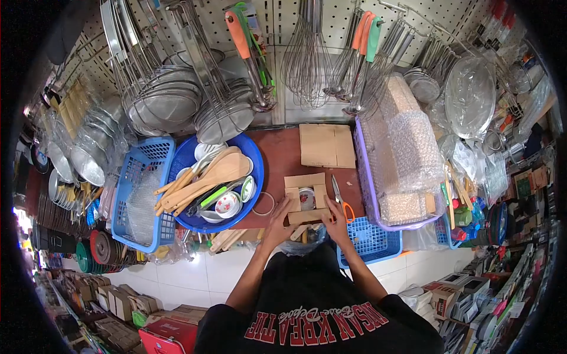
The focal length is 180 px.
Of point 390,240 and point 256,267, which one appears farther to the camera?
point 390,240

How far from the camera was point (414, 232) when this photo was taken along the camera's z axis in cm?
90.2

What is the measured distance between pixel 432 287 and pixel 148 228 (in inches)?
83.28

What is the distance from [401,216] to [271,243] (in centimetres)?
39.1

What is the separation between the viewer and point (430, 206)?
19.08 inches

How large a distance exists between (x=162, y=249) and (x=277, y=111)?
961 mm

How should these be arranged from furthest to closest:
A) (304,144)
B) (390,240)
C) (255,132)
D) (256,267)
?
1. (390,240)
2. (255,132)
3. (304,144)
4. (256,267)

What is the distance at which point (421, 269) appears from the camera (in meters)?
1.787

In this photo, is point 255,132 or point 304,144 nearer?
point 304,144

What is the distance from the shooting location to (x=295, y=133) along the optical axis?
0.721 m

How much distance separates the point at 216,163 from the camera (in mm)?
547

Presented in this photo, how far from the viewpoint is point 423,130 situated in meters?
0.333

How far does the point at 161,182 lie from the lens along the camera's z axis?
0.495 m

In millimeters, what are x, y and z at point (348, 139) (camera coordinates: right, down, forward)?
(223, -151, 674)

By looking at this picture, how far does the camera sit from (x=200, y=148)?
0.592m

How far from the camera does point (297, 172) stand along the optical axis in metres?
0.661

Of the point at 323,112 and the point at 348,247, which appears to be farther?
the point at 323,112

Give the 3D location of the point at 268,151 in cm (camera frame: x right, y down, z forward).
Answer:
(-8.6, -10.6, 69.5)

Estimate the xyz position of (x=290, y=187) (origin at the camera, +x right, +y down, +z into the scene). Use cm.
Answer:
(0.0, 2.9, 56.7)

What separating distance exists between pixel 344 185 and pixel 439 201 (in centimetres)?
38.7

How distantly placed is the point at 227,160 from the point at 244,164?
64mm

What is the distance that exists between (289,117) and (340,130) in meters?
0.227

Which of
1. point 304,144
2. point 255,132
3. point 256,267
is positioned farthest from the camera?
point 255,132
